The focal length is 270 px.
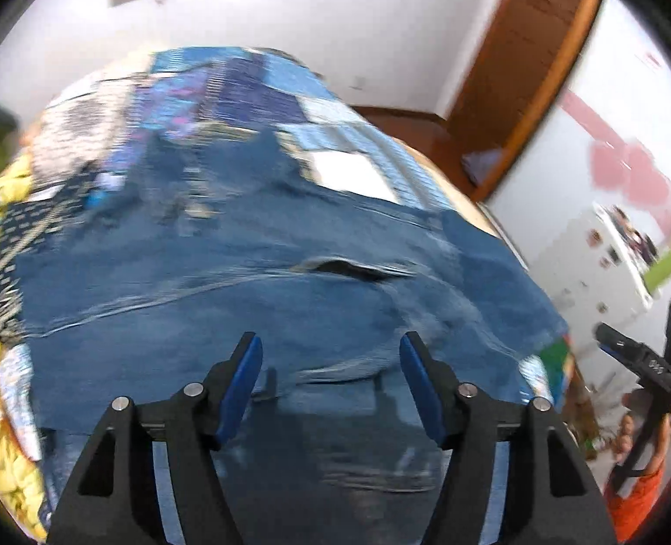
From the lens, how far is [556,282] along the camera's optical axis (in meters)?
0.666

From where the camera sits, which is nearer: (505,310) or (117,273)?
(117,273)

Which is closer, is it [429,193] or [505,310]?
[505,310]

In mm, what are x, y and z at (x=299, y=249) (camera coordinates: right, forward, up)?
(-33, 251, 22)

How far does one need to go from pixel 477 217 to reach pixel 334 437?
0.357m

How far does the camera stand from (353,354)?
0.586 feet

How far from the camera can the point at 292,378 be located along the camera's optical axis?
176 millimetres

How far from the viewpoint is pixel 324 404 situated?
167 mm

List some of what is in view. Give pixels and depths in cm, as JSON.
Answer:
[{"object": "large blue denim jacket", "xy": [252, 302], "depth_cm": 19.5}]

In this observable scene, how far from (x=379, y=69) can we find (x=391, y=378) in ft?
6.044

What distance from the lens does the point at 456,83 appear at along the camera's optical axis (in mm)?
1552

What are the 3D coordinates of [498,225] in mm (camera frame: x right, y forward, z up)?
(794, 1114, 227)

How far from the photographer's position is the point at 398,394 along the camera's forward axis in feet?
0.576

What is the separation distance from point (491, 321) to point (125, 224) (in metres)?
0.396

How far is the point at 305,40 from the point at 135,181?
141.2cm

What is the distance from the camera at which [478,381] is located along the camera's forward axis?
187 millimetres

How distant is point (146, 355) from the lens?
15.9 cm

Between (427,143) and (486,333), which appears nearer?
(486,333)
